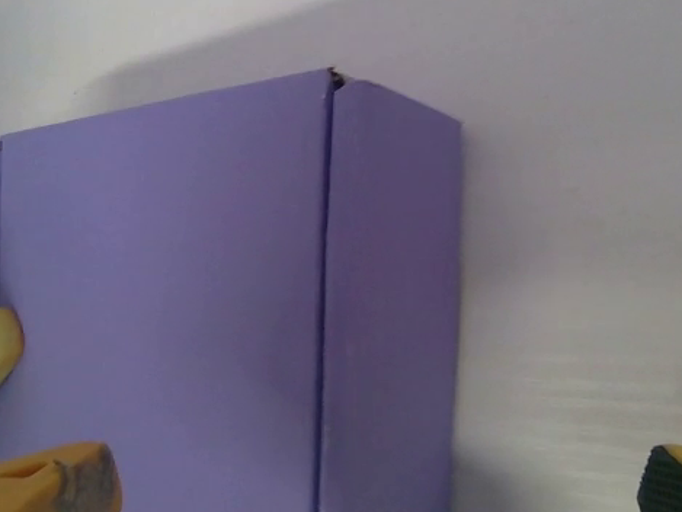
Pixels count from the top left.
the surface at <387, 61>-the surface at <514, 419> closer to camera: the surface at <514, 419>
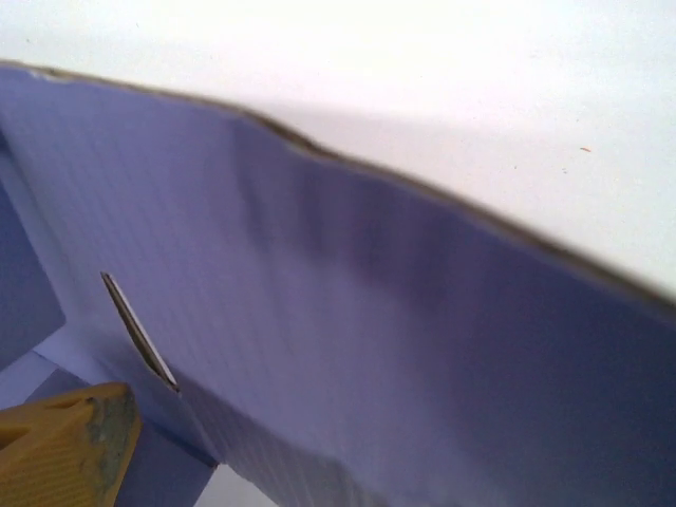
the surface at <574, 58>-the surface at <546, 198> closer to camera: the surface at <546, 198>
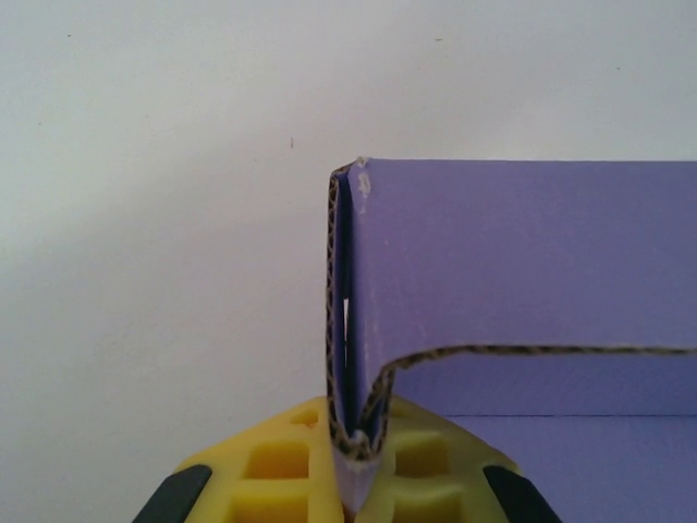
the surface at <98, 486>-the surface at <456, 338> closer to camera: the surface at <456, 338>
